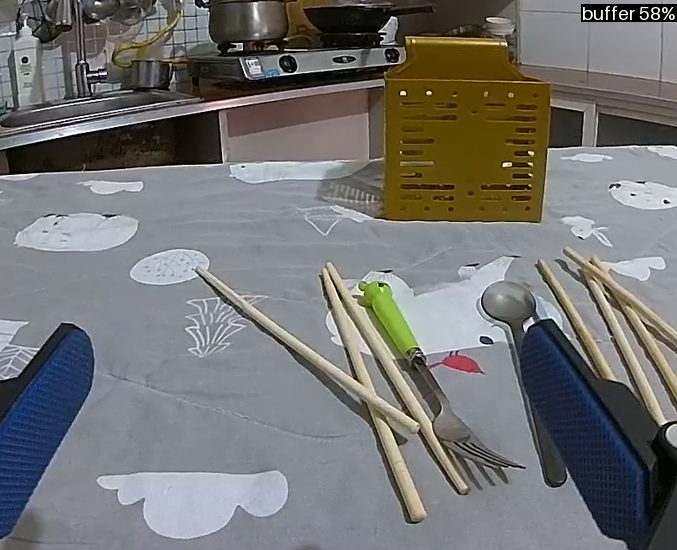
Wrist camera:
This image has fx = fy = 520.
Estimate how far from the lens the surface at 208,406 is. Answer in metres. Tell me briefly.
Somewhere near 0.249 meters.
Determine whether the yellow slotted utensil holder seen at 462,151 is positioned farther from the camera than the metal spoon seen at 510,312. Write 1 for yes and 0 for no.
1
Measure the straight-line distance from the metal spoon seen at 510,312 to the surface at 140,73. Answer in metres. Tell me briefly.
Roughly 1.502 meters.
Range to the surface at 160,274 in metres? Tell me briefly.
It's about 0.376 meters away.
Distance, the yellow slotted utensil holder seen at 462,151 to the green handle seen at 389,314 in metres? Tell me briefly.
roughly 0.199 meters
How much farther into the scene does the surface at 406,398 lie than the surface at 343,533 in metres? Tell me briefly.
Something like 0.068 meters.
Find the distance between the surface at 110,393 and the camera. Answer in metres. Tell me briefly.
It's 0.251 meters away.
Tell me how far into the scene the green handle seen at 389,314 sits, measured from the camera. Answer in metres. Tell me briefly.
Close to 0.318 meters.
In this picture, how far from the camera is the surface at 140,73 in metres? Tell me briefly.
1.459 meters from the camera.
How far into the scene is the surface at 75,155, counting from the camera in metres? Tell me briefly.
Depth: 1.074 meters.
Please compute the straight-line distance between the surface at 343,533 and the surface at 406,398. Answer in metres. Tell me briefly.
Around 0.085 meters.
